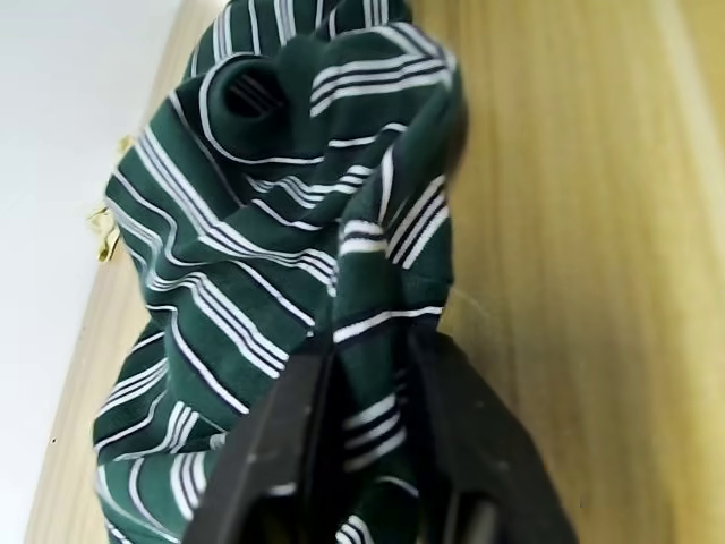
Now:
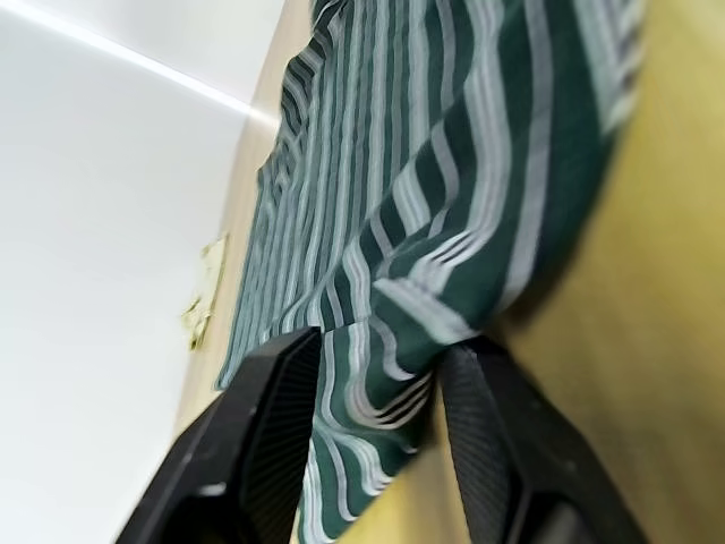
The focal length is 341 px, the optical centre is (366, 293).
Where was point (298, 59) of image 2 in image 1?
out of view
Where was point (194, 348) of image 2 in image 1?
[104, 259]
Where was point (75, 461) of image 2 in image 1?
out of view
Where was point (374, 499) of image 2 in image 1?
hidden
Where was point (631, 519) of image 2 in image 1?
on the gripper
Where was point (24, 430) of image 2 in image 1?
out of view
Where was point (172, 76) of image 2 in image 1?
out of view
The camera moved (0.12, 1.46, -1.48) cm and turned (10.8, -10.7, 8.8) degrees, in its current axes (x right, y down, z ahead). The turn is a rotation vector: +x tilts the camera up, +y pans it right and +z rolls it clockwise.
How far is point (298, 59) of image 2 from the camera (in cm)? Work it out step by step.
Match in image 1: out of view, so can't triangulate
Depth by eye ≈ 30.2 cm
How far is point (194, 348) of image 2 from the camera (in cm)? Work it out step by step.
Match in image 1: (104, 259)
Lens distortion: small
With the camera's turn undone = (104, 259) rotated by (-10.8, 10.7, -8.8) degrees = (194, 355)
Shift in y = 355 − 348 = 7 px, too small to triangulate
Depth by eye ≈ 63.6 cm
